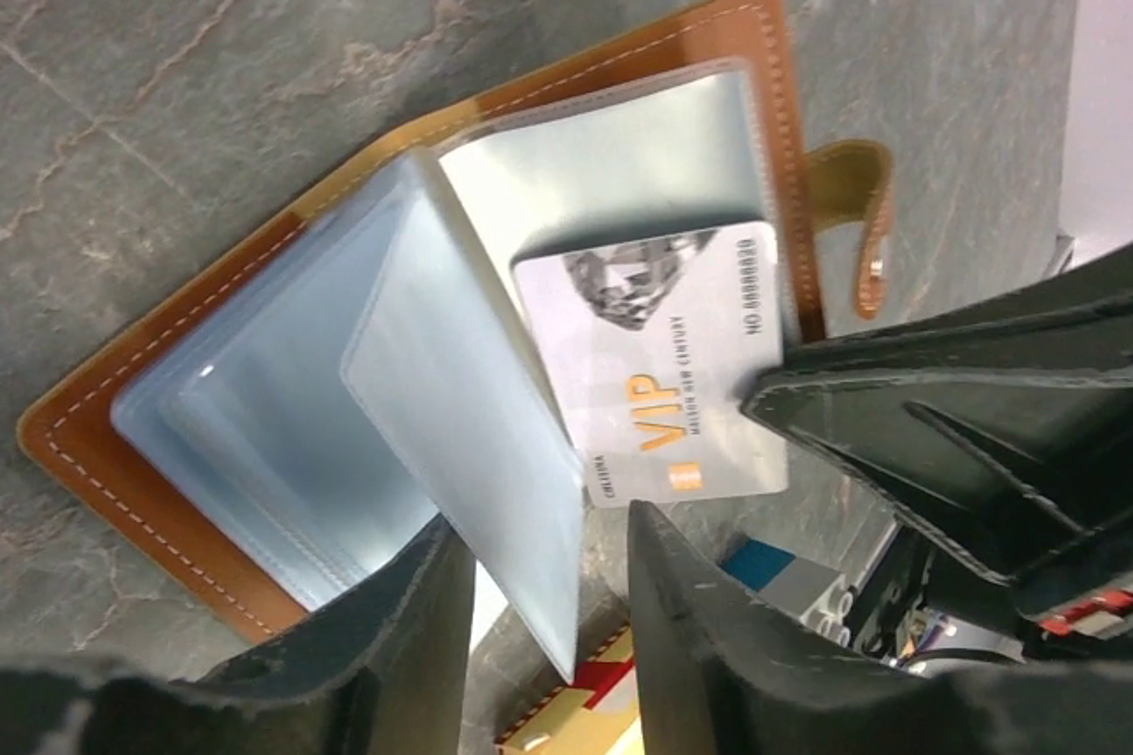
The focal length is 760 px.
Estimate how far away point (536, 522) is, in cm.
16.3
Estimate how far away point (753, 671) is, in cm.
6.9
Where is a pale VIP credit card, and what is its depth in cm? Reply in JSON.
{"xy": [652, 310], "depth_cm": 16.6}
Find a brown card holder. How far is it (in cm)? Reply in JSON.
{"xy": [832, 193], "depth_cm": 16.6}
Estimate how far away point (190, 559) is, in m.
0.13
